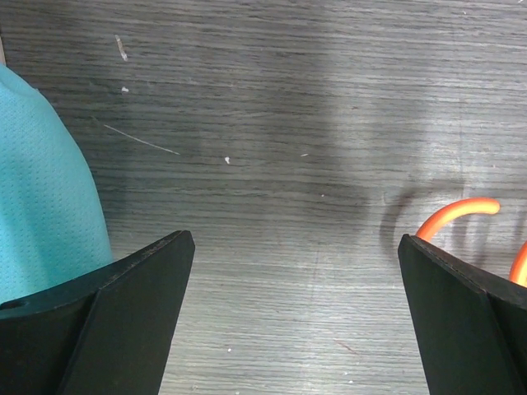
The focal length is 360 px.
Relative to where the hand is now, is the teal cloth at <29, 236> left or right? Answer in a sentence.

For alignment with the teal cloth at <29, 236>, the direction of travel is left.

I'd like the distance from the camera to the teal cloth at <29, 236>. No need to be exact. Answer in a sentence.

The range from the camera to the teal cloth at <29, 236> is 11 cm.

